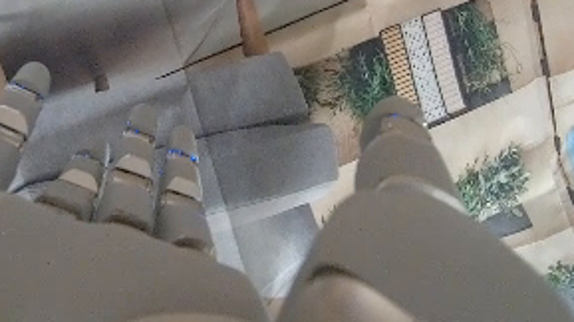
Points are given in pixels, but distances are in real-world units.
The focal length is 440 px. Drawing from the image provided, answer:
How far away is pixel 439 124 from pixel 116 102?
0.433 meters

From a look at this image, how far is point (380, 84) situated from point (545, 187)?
1.043 ft

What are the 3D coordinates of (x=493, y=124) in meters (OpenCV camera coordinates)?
(0.273, -0.051, 0.671)

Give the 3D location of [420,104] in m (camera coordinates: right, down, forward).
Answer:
(0.167, -0.072, 0.623)

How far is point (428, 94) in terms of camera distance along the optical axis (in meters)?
0.625

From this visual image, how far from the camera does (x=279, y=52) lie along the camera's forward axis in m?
0.576

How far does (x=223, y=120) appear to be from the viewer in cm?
58.1

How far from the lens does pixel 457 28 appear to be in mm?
631

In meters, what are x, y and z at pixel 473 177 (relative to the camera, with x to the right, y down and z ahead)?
(0.244, 0.017, 0.668)

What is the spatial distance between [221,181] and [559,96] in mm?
505

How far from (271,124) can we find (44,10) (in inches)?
12.80

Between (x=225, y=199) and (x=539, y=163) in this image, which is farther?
(x=539, y=163)

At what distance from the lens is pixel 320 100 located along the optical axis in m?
0.578

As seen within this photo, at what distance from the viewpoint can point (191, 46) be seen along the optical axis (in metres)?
0.572

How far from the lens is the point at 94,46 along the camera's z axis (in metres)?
0.536

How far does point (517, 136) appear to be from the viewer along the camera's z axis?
697mm

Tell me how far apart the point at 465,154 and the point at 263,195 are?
0.928 feet

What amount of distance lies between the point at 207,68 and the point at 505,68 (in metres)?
0.410

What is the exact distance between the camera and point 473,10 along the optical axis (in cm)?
63.8

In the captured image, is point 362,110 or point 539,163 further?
point 539,163
